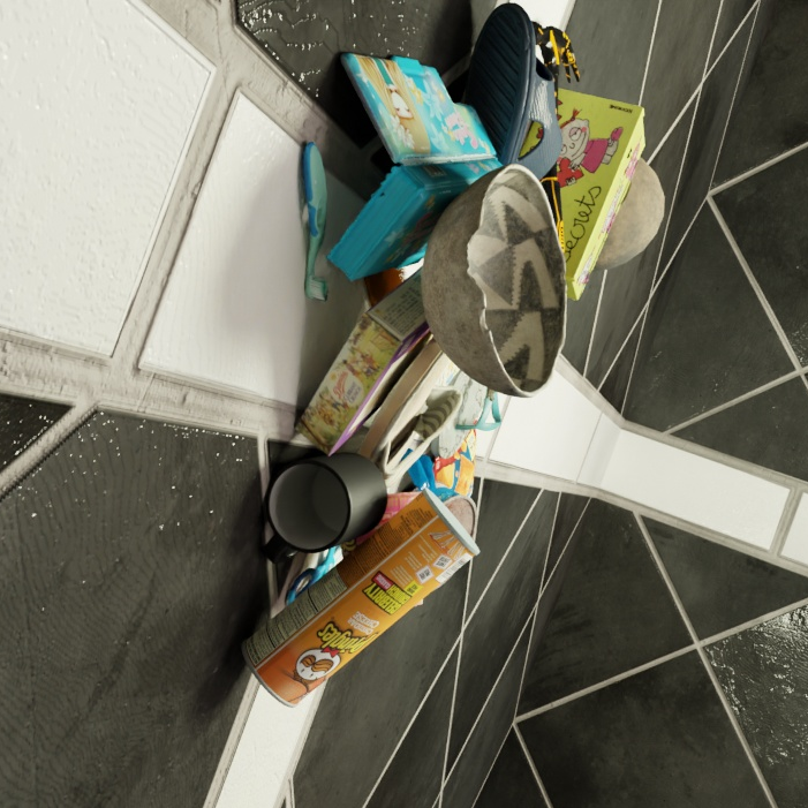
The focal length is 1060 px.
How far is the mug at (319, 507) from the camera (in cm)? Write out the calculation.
Edge pixels: (264, 507), (385, 507)
Physical size across the line of sight ≈ 10.5 cm
Size in pixels = 385 - 264 = 121 px
Depth = focal length × physical size / size in pixels = 1060 × 10.5 / 121 = 92.0 cm
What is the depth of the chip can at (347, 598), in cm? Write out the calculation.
Edge pixels: (260, 683), (455, 517)
Physical size across the line of sight ≈ 22.8 cm
Size in pixels = √((455 - 260)² + (683 - 517)²) = 256 px
Depth = focal length × physical size / size in pixels = 1060 × 22.8 / 256 = 94.4 cm
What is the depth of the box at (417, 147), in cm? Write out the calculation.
Edge pixels: (358, 54), (358, 279)
Physical size across the line of sight ≈ 18.2 cm
Size in pixels = 279 - 54 = 225 px
Depth = focal length × physical size / size in pixels = 1060 × 18.2 / 225 = 85.7 cm
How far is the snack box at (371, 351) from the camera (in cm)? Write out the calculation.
Edge pixels: (419, 270), (302, 434)
Physical size across the line of sight ≈ 17.2 cm
Size in pixels = √((419 - 302)² + (434 - 270)²) = 201 px
Depth = focal length × physical size / size in pixels = 1060 × 17.2 / 201 = 90.7 cm
